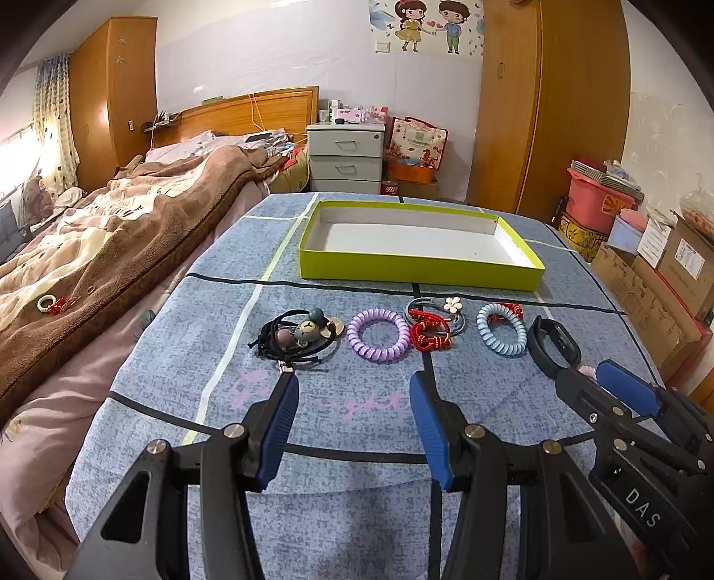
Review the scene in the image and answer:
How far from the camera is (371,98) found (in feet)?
4.552

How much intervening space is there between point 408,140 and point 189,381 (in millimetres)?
1700

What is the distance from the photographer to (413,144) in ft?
4.683

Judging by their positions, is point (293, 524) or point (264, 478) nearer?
point (264, 478)

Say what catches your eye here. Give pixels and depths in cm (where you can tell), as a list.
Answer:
- black wristband [554, 345]: 21.5 cm
- light blue coil band [501, 329]
- empty lime-green box [420, 268]: 26.3 cm
- purple coil band [378, 336]
- brown blanket [112, 250]
- red knot charm [426, 335]: 22.0 cm

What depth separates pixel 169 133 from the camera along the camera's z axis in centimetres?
147.3

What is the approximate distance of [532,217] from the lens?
3.234ft

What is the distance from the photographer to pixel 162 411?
15.3cm

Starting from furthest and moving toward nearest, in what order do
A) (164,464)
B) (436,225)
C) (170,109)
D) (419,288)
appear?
(170,109)
(436,225)
(419,288)
(164,464)

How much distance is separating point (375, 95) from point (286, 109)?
574mm

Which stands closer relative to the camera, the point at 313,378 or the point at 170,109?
the point at 313,378

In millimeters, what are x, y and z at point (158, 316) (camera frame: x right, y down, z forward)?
(-195, 9, 227)

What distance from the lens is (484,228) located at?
377 mm

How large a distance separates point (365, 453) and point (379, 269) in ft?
0.571

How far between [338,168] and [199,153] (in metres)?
0.863

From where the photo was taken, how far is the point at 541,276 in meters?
0.261

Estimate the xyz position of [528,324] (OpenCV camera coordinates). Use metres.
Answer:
(0.177, 0.017, 0.235)

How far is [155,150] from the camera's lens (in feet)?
4.556
